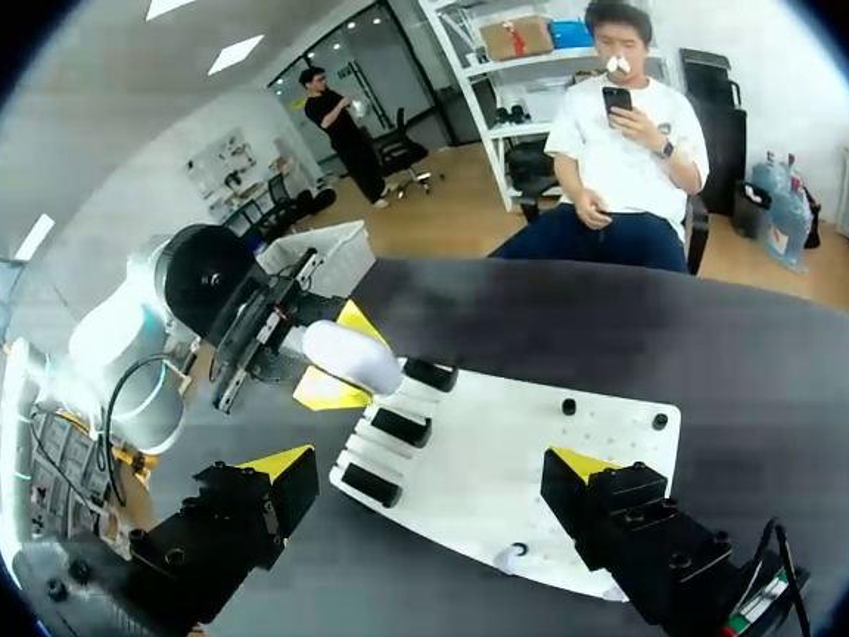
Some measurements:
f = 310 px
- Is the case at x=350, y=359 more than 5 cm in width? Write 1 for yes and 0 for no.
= 0
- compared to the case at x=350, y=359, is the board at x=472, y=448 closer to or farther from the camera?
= farther
